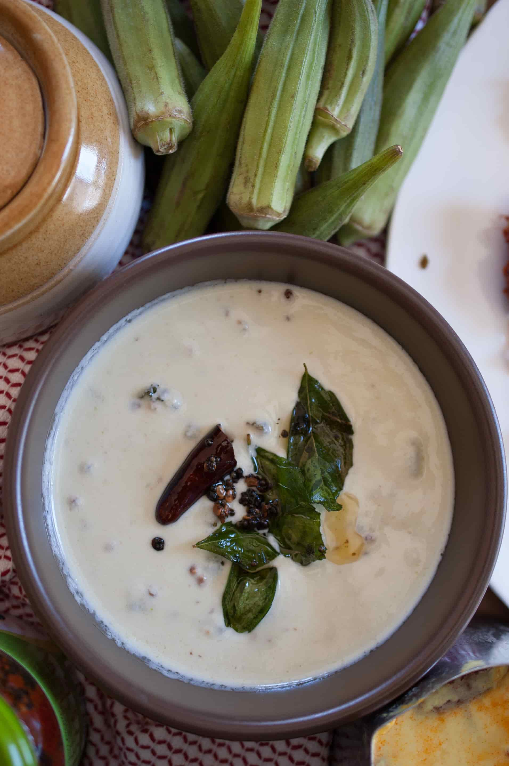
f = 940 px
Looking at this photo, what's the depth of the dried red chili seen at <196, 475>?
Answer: 11.4 in
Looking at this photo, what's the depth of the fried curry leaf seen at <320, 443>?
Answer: 11.8 in
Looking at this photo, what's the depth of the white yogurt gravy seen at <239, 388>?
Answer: 11.8 in
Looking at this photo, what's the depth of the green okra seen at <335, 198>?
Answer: 12.4 in
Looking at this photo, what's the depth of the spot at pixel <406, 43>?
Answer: 13.8 in
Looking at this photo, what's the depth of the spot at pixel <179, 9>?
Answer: 13.2 in
